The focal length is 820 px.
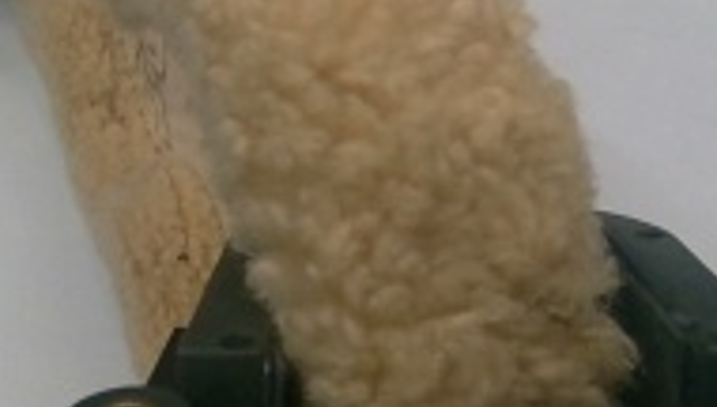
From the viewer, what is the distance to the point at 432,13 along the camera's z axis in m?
0.08

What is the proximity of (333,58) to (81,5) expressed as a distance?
0.558 ft

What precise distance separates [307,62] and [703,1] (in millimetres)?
209

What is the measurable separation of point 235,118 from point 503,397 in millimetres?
37

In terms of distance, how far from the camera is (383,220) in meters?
0.08

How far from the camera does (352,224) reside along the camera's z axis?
7.6 centimetres

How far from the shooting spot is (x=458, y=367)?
75mm

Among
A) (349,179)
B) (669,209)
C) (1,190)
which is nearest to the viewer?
(349,179)

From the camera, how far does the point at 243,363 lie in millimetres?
73

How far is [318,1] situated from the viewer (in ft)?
0.26

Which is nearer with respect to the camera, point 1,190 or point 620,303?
point 620,303

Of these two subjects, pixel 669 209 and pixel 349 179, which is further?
pixel 669 209

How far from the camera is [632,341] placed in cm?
8.0

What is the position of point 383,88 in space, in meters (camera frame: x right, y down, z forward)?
(0.002, -0.011, 0.078)

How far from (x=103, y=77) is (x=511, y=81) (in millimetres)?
152

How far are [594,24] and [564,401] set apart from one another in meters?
0.19

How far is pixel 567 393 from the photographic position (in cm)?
7.8

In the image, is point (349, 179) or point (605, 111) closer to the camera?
point (349, 179)

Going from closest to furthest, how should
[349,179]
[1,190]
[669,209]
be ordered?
[349,179], [669,209], [1,190]

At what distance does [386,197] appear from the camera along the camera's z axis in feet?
0.25

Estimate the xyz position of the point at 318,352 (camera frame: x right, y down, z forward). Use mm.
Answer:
(-4, 14, 75)

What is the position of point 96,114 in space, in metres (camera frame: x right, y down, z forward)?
(-0.065, -0.022, 0.205)
